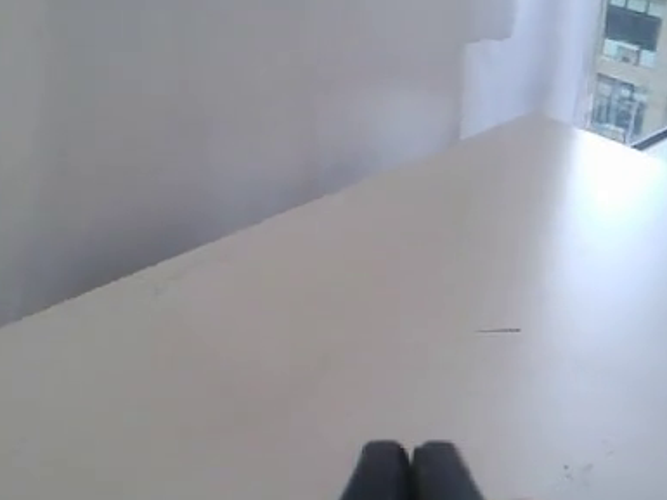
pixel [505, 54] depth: 105.6 centimeters
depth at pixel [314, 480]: 55.7 centimeters
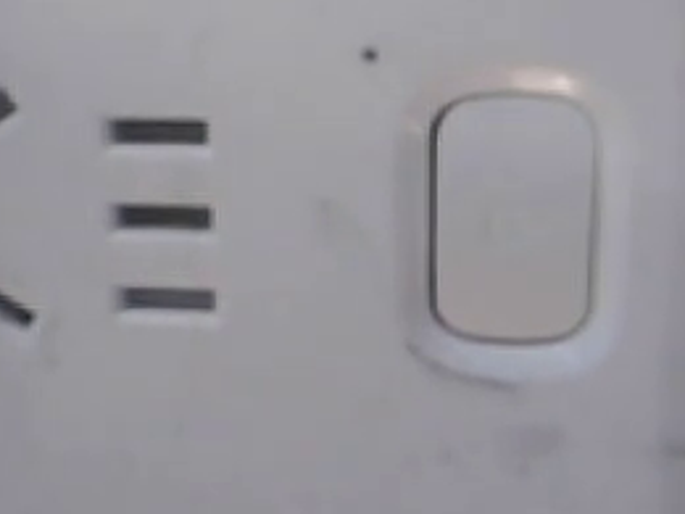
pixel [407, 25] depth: 7.6 centimeters
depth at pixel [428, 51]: 7.6 centimeters
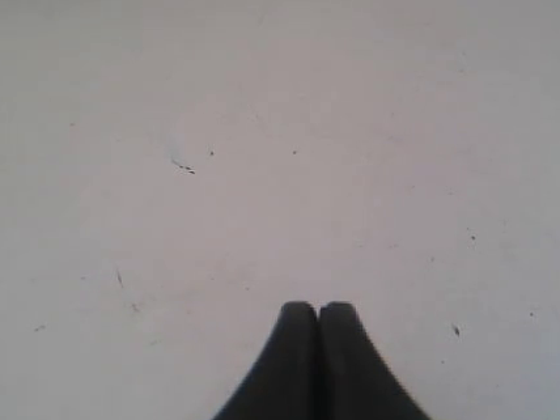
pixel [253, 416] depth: 8.1 centimeters
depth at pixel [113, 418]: 23.2 centimeters
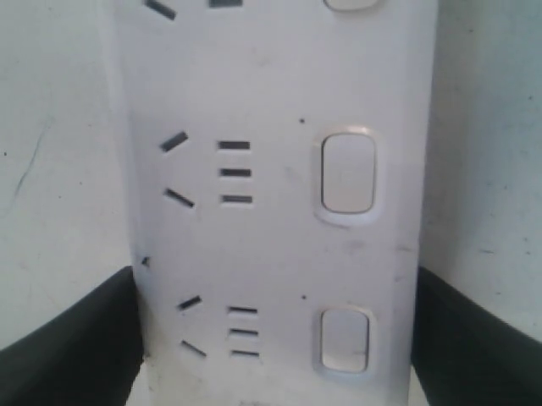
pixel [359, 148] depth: 7.6 centimeters
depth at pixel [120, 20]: 7.8 centimeters
